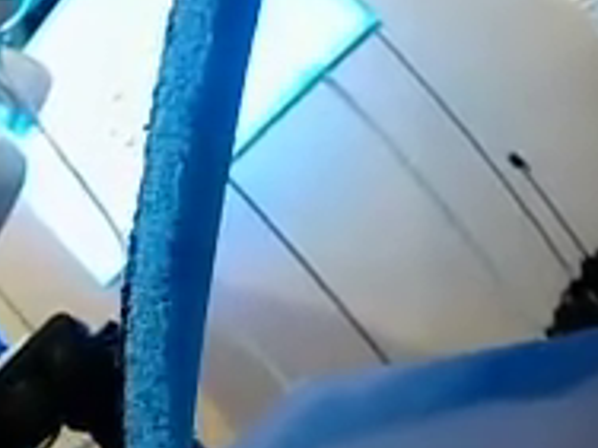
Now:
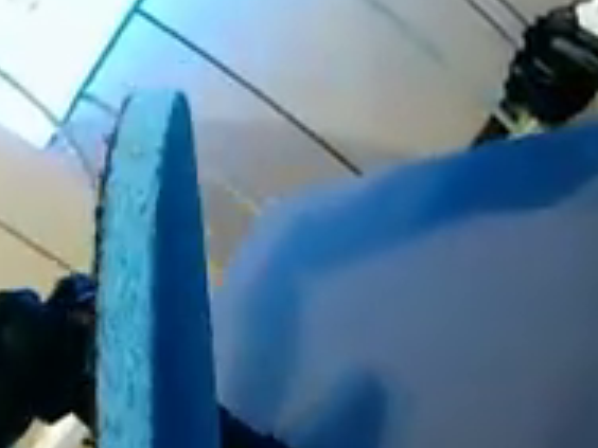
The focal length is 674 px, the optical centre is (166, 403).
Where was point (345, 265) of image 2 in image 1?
[359, 438]
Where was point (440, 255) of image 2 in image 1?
[446, 435]
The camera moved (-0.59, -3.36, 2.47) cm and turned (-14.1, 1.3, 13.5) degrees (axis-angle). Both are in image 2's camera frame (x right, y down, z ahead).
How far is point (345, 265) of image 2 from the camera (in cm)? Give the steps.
In image 1: (359, 438)
Lens distortion: too large to triangulate
Estimated depth ≈ 54.7 cm
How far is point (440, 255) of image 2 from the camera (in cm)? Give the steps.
In image 1: (446, 435)
Lens distortion: too large to triangulate
Estimated depth ≈ 40.2 cm
